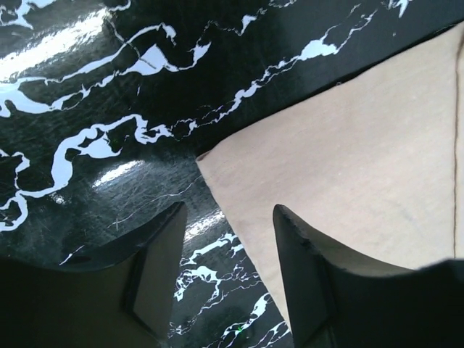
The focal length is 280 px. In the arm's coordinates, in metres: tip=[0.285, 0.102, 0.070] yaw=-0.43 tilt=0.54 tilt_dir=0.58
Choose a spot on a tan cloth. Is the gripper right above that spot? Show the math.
Tan cloth: at (358, 157)
Going straight down, the gripper lands at: (207, 174)
Offset right in the image ≈ 0.131 m
Offset up in the image ≈ -0.002 m
Image right, in the arm's axes = (cos(yaw), sin(yaw)) = (cos(-0.43), sin(-0.43)) = (0.909, -0.417)
Image up, in the arm's axes = (-sin(yaw), cos(yaw)) = (0.417, 0.909)
Move = offset right * image right + offset up * image up = 0.131 * (0.909, -0.417) + (-0.002) * (0.417, 0.909) = (0.118, -0.056) m
Goal = tip + move = (0.285, 0.102) + (0.118, -0.056) = (0.403, 0.046) m
Distance to move = sqrt(0.118^2 + (-0.056)^2) = 0.131 m
Lined up (within 0.02 m)? 0.131 >= 0.02, so no
